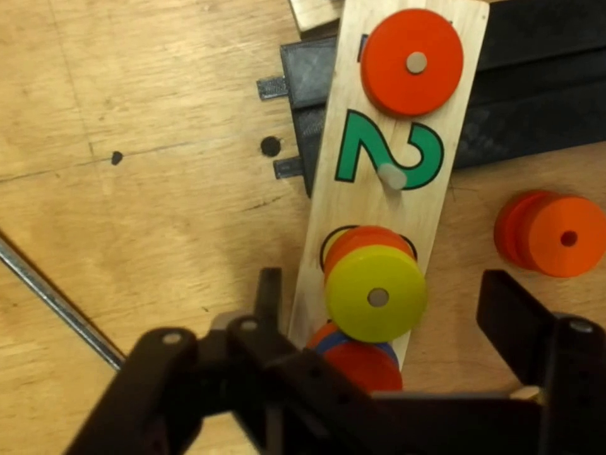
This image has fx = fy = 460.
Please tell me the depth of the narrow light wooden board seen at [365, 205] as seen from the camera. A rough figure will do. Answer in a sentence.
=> It's about 0.19 metres away.
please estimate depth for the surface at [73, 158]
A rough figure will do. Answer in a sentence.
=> The surface at [73, 158] sits about 0.21 metres away.
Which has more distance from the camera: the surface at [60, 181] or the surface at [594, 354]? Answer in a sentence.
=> The surface at [60, 181] is further.
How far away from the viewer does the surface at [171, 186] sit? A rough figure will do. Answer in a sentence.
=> The camera is 0.21 metres from the surface at [171, 186].
